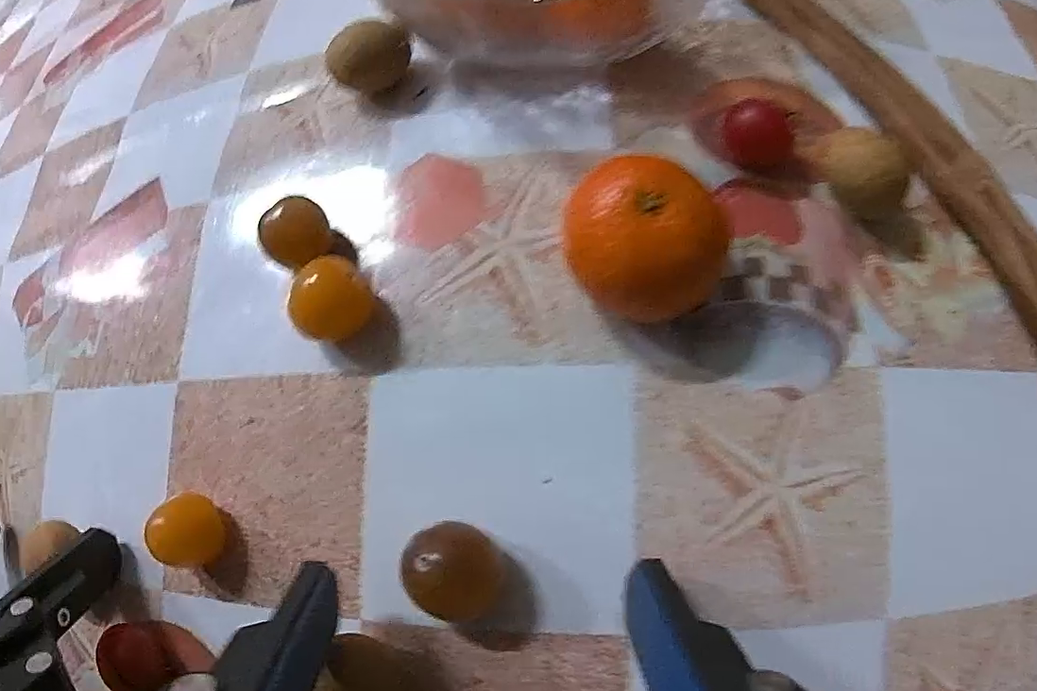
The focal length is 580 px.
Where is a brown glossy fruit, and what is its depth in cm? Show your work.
Location: (449, 564)
Endpoints: (400, 571), (503, 571)
Size in pixels = 503 - 400 = 103 px
True size ~ 2.2 cm
Depth = focal length * true size / size in pixels = 580 * 2.2 / 103 = 12.4 cm
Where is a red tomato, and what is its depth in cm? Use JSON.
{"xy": [754, 128], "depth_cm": 12.5}
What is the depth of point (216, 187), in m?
0.172
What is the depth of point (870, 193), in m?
0.115
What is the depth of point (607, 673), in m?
0.123
